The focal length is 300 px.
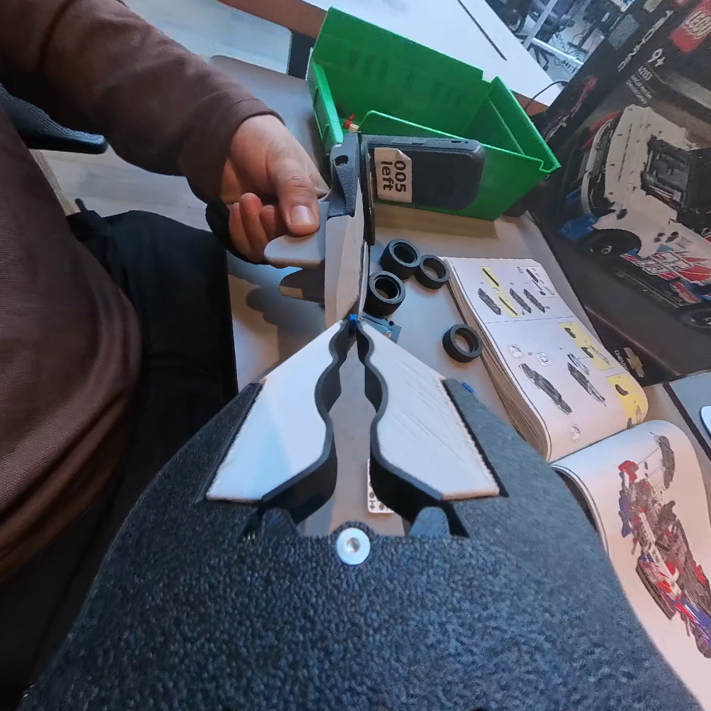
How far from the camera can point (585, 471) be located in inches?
10.67

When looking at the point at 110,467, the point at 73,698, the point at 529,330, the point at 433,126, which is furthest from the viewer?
the point at 433,126

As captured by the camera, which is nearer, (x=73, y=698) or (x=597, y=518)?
(x=73, y=698)

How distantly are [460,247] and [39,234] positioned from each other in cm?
42.2

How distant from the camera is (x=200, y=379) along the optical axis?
0.33 m

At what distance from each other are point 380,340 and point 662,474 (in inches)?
14.57

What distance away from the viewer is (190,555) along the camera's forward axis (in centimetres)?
5.4

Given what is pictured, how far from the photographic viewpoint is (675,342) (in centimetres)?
36.2

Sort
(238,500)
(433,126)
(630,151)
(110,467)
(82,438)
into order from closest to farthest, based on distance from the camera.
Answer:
(238,500) → (82,438) → (110,467) → (630,151) → (433,126)

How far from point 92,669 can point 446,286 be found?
38.6 centimetres

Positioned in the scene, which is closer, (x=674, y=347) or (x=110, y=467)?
(x=110, y=467)

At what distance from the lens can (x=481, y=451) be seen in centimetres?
7.4

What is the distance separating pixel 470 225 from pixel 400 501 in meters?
0.47

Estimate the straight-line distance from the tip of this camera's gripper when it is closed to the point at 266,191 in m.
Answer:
0.13

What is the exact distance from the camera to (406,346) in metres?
0.31

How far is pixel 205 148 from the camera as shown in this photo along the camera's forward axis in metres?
0.21

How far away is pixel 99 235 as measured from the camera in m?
0.34

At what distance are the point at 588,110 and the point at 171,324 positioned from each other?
2.112ft

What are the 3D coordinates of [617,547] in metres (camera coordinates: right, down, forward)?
(0.227, 0.167, 0.259)

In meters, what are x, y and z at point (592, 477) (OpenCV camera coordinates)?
(0.213, 0.110, 0.268)

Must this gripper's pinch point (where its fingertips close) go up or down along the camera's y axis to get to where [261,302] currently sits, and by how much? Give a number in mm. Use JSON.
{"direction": "up", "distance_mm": 34}

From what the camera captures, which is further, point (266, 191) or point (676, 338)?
point (676, 338)

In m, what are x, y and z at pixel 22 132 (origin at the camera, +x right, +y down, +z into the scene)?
(-0.322, -0.216, 0.289)

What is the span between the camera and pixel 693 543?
31.2cm

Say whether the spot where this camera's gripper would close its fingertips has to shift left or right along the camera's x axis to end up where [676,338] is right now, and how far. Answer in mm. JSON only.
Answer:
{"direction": "right", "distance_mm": 390}

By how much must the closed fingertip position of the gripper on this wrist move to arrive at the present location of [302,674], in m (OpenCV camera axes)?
(-0.006, 0.055, -0.114)

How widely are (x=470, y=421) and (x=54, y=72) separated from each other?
0.36m
